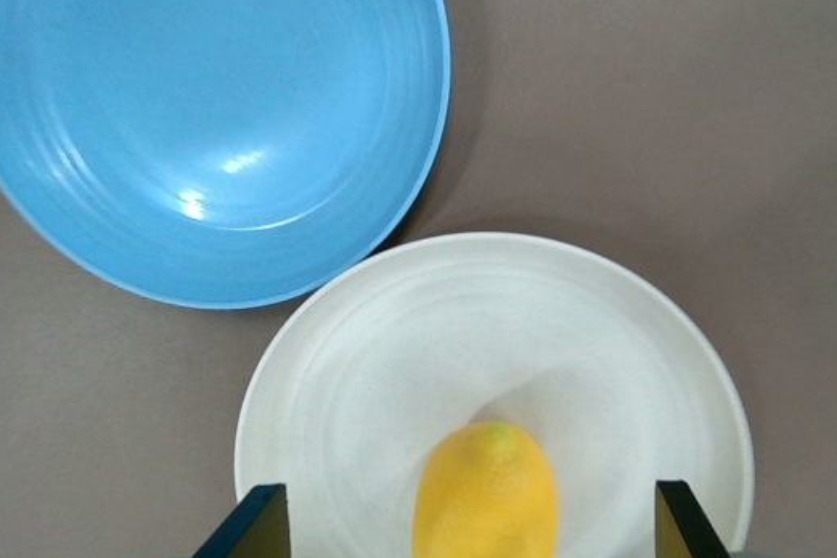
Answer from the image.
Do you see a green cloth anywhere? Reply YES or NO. NO
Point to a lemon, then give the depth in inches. (485, 525), 9.1 inches
